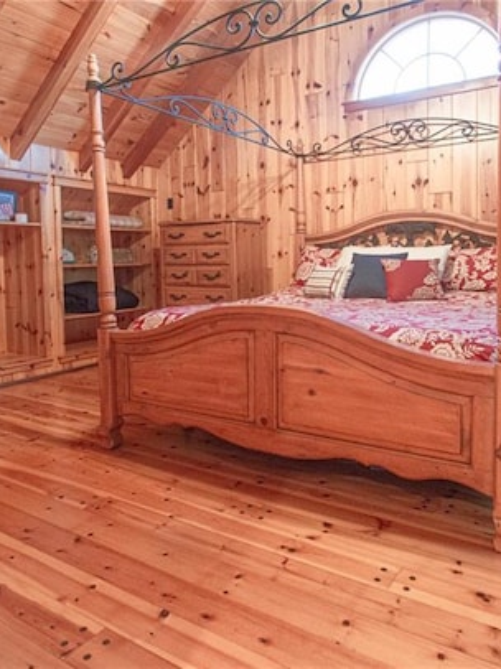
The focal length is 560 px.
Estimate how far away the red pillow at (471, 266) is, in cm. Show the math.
Opposite edges: (445, 275), (497, 275)
Physical size: about 32.4 cm
Apparent size = 497 - 445 = 52 px
Depth = focal length * physical size / apparent size = 560 * 32.4 / 52 = 348.9 cm
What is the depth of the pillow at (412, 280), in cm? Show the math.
Opposite edges: (385, 282), (441, 282)
Physical size: about 32.6 cm
Apparent size = 441 - 385 = 56 px
Depth = focal length * physical size / apparent size = 560 * 32.6 / 56 = 326.0 cm
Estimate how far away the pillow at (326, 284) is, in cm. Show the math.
Opposite edges: (304, 283), (347, 283)
Physical size: about 27.4 cm
Apparent size = 347 - 304 = 43 px
Depth = focal length * physical size / apparent size = 560 * 27.4 / 43 = 356.8 cm
